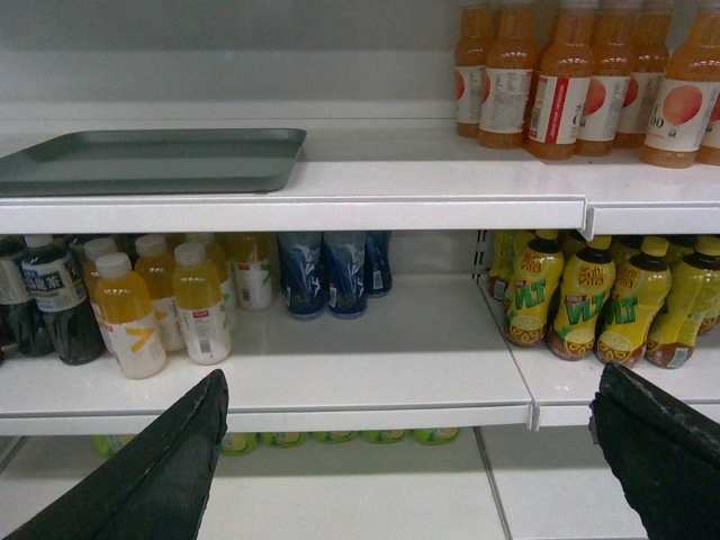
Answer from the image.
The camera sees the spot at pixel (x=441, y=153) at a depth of 63 cm.
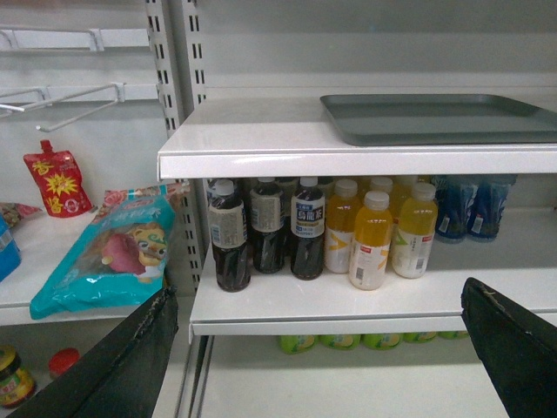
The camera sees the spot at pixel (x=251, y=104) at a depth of 71 cm.
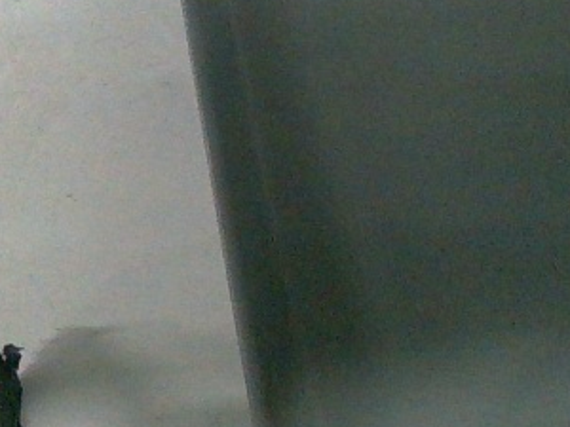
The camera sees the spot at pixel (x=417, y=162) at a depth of 13 cm.
